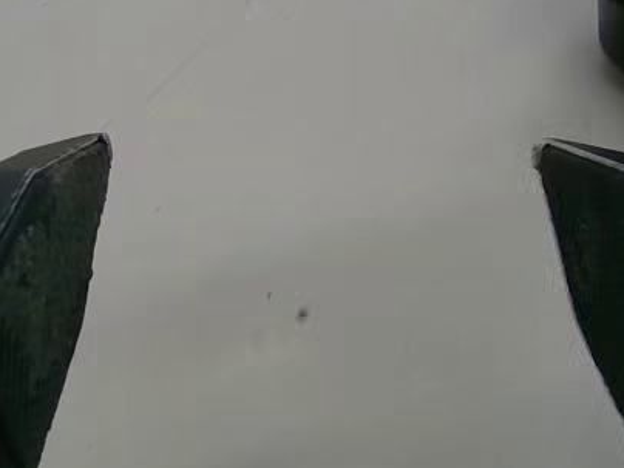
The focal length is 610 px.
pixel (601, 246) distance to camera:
3.2 inches
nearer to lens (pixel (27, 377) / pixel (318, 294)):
Pixel (27, 377)
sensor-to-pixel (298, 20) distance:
10.6 inches
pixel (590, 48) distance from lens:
7.7 inches
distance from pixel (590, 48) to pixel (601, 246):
5.5 inches
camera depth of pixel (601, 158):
3.2 inches
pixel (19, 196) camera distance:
2.6 inches
